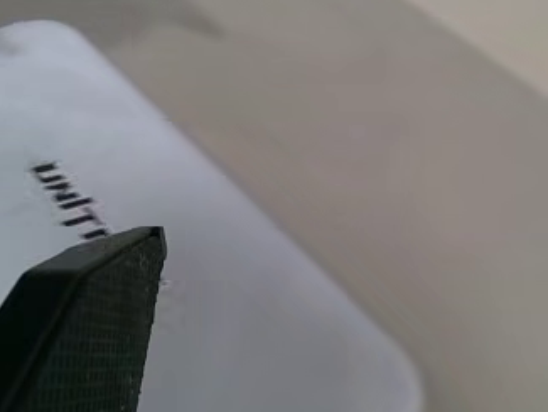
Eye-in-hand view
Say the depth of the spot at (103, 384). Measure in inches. 3.1
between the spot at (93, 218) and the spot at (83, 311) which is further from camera spot at (93, 218)
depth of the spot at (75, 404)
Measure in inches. 2.8
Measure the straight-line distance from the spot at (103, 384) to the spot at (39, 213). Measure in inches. 5.7
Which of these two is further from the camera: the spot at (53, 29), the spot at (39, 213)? spot at (53, 29)
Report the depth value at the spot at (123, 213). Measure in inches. 8.4
